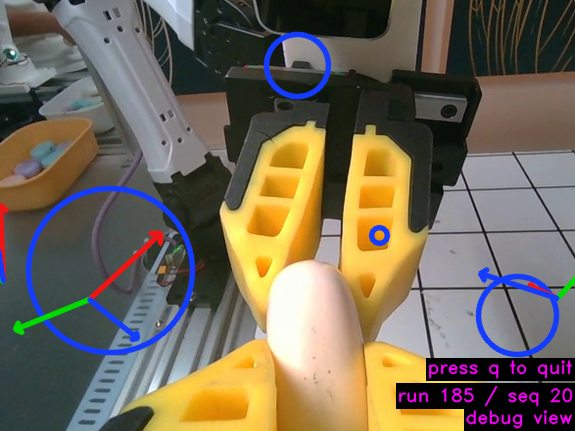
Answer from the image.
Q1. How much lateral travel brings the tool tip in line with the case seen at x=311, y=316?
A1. Left: 0.2 cm

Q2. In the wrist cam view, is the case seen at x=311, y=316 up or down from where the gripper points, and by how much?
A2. Up: 1.7 cm

